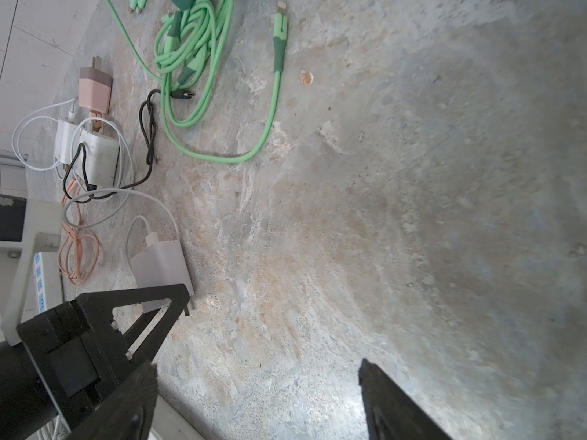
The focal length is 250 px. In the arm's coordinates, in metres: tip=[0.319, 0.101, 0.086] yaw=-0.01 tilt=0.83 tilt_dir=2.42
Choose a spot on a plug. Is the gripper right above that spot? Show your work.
Plug: at (162, 263)
Where the gripper would land: (329, 327)
Error right in the image ≈ -0.140 m
Error up in the image ≈ 0.034 m
Image right, in the arm's axes = (cos(yaw), sin(yaw)) = (cos(-0.01), sin(-0.01)) = (1.000, -0.010)
Image up, in the arm's axes = (-sin(yaw), cos(yaw)) = (0.010, 1.000)
Move = error right × image right + error up × image up = -0.140 × (1.000, -0.010) + 0.034 × (0.010, 1.000) = (-0.140, 0.035) m
Goal = tip + move = (0.319, 0.101) + (-0.140, 0.035) = (0.179, 0.136) m
Distance to move = √((-0.140)² + 0.035²) = 0.144 m
Lined up (within 0.02 m)? 0.144 ≥ 0.02, so no
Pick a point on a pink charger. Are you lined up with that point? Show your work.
Pink charger: at (94, 87)
Where the gripper would land: (329, 327)
Error right in the image ≈ -0.292 m
Error up in the image ≈ 0.238 m
Image right, in the arm's axes = (cos(yaw), sin(yaw)) = (cos(-0.01), sin(-0.01)) = (1.000, -0.010)
Image up, in the arm's axes = (-sin(yaw), cos(yaw)) = (0.010, 1.000)
Move = error right × image right + error up × image up = -0.292 × (1.000, -0.010) + 0.238 × (0.010, 1.000) = (-0.290, 0.241) m
Goal = tip + move = (0.319, 0.101) + (-0.290, 0.241) = (0.029, 0.342) m
Distance to move = √((-0.290)² + 0.241²) = 0.377 m
Lined up (within 0.02 m)? 0.377 ≥ 0.02, so no
